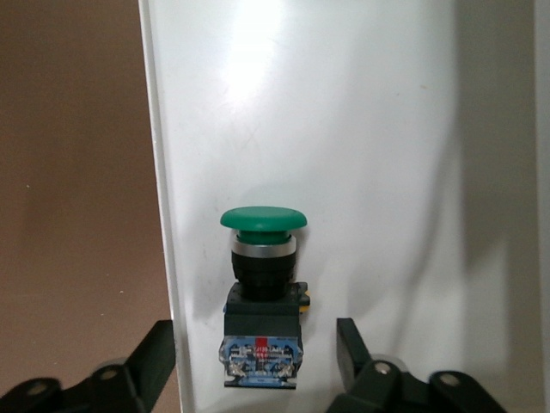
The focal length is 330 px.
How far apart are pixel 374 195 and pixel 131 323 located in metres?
0.222

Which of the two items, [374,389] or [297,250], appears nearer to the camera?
[374,389]

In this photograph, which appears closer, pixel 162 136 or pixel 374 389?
pixel 374 389

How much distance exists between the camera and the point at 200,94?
0.535ft

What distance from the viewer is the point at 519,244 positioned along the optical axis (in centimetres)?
16.5

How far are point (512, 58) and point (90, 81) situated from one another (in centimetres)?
27.0

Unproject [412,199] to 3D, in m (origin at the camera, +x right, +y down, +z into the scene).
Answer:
(0.068, -0.004, 0.166)

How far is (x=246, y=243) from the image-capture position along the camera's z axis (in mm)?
145

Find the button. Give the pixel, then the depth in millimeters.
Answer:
[262, 285], 147 millimeters

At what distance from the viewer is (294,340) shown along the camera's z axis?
0.146 metres

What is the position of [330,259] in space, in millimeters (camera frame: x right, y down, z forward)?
(27, 26, 171)

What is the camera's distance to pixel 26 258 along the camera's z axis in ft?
0.874

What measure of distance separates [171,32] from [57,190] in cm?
17.2

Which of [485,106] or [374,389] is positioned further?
[485,106]

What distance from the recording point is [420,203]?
0.545ft

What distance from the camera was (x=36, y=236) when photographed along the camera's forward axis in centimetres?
26.4

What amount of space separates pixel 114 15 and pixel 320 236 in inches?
8.82

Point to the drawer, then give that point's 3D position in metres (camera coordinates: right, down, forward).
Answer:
(361, 129), at (0.042, -0.039, 0.164)

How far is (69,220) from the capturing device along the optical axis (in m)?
0.261
